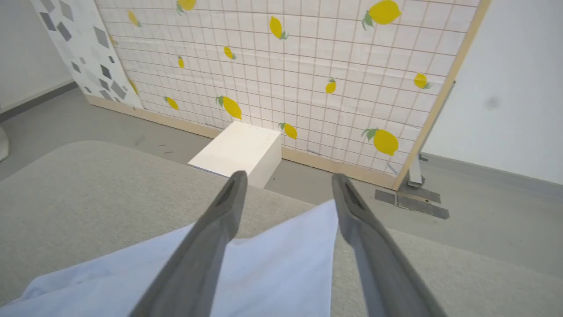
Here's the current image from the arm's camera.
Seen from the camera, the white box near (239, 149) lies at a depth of 78.5cm.
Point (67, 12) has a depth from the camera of 91.1cm.
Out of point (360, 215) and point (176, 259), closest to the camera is point (176, 259).
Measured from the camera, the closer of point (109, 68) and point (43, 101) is point (109, 68).
